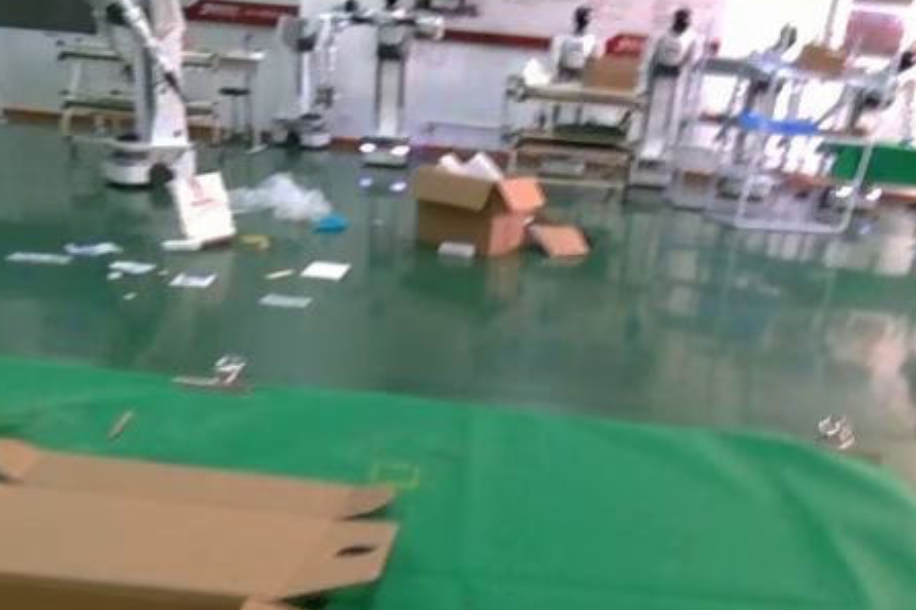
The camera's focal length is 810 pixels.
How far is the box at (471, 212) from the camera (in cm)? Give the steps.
Real size ≈ 57.3 cm
Endpoints: (417, 207), (528, 219)
Apparent size = √((528 − 417)² + (219 − 207)²) = 112 px
Distance = focal length × real size / apparent size = 810 × 57.3 / 112 = 414.4 cm
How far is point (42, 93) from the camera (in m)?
5.645
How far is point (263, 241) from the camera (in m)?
3.999
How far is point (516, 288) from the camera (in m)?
3.728
